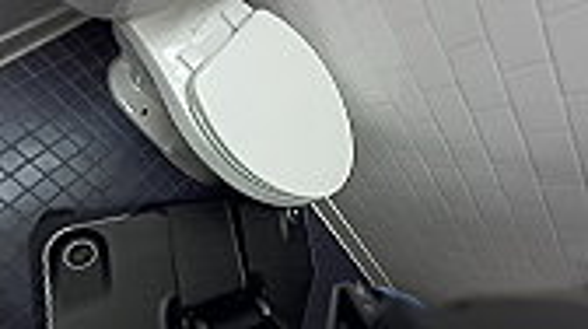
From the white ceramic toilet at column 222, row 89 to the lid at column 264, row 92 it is 0.10 m.
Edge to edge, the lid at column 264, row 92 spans 0.41 m.
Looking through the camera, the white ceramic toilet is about 0.60 m away.
